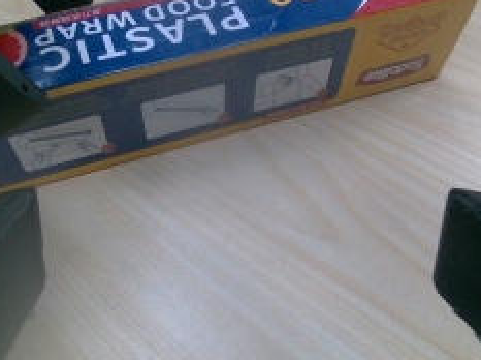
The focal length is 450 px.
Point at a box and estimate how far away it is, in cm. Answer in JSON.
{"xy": [170, 69], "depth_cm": 17.5}
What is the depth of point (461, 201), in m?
0.085
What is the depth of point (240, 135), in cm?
21.7
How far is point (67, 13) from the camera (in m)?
0.186
